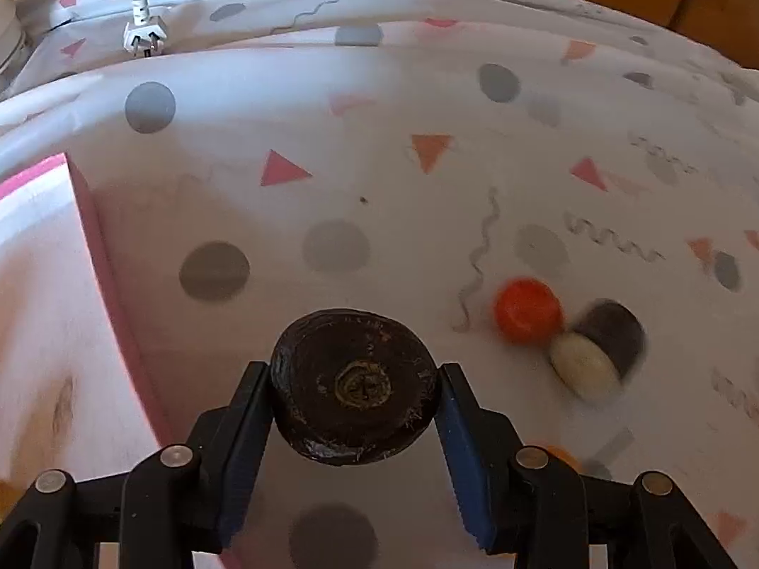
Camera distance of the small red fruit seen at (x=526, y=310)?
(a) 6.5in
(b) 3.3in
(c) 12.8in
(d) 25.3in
a
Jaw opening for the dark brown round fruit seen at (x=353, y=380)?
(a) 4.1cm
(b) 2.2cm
a
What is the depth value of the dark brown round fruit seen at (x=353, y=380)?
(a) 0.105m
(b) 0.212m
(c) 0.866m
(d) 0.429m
a
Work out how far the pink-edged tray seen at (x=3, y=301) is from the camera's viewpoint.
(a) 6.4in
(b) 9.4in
a
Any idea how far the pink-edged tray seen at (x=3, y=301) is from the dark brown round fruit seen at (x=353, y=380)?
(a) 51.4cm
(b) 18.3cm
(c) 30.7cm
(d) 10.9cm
b
